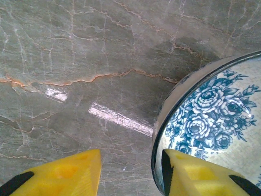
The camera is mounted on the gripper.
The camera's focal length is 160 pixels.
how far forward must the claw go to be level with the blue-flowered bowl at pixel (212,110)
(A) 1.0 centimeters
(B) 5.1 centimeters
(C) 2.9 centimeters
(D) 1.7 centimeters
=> (B)
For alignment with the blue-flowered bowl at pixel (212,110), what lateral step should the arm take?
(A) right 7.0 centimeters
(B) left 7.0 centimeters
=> (A)
